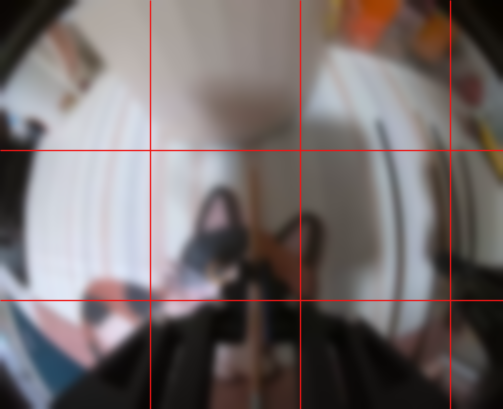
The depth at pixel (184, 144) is 15.5 centimetres.
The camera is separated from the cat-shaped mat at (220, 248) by 14.2 centimetres.
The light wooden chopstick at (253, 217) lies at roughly 13.4 centimetres from the camera.
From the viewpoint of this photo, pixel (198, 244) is 14.3 centimetres away.
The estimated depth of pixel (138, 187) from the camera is 15.2 centimetres.
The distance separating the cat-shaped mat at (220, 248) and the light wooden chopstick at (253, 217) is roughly 3.5 centimetres.
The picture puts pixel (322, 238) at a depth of 13.9 centimetres.
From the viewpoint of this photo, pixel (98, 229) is 14.9 centimetres away.
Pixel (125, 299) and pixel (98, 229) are 7.6 centimetres apart.
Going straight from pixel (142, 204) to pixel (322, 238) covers 15.4 centimetres.
